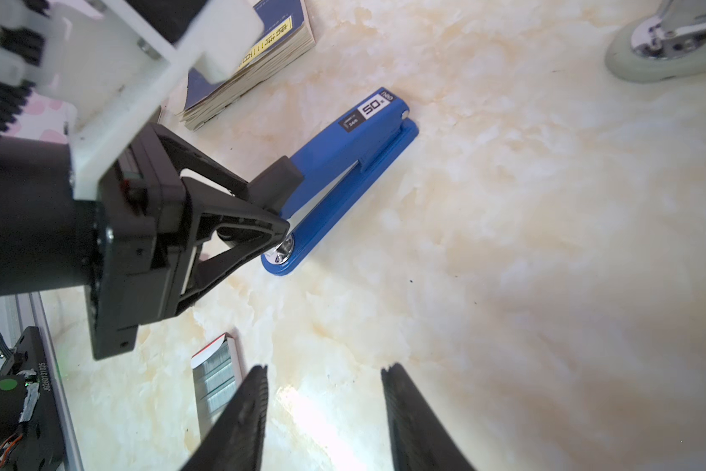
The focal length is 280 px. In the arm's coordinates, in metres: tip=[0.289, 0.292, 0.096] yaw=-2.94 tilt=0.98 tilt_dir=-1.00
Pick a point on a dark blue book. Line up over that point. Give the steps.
Dark blue book: pixel (288, 39)
Going straight down, the gripper lands at: (394, 367)
Offset right in the image ≈ -0.070 m
Offset up in the image ≈ 0.282 m
Image right, in the arm's axes = (cos(yaw), sin(yaw)) = (cos(-2.94), sin(-2.94)) = (-0.980, -0.200)
Image up, in the arm's axes = (-sin(yaw), cos(yaw)) = (0.200, -0.980)
Move = offset right * image right + offset up * image up = -0.070 * (-0.980, -0.200) + 0.282 * (0.200, -0.980) = (0.125, -0.262) m
Target = tip + move = (0.289, 0.292) + (0.125, -0.262) = (0.414, 0.030) m
Length of the move = sqrt(0.125^2 + (-0.262)^2) = 0.290 m
Already lined up (within 0.02 m)? 0.290 >= 0.02, so no
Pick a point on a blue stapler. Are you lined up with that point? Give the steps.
Blue stapler: pixel (349, 153)
Going straight down, the gripper lands at: (394, 367)
Offset right in the image ≈ -0.005 m
Offset up in the image ≈ 0.117 m
Image right, in the arm's axes = (cos(yaw), sin(yaw)) = (cos(-2.94), sin(-2.94)) = (-0.980, -0.200)
Image up, in the arm's axes = (-sin(yaw), cos(yaw)) = (0.200, -0.980)
Move = offset right * image right + offset up * image up = -0.005 * (-0.980, -0.200) + 0.117 * (0.200, -0.980) = (0.028, -0.114) m
Target = tip + move = (0.289, 0.292) + (0.028, -0.114) = (0.317, 0.178) m
Length of the move = sqrt(0.028^2 + (-0.114)^2) = 0.117 m
Lined up (within 0.02 m)? 0.117 >= 0.02, so no
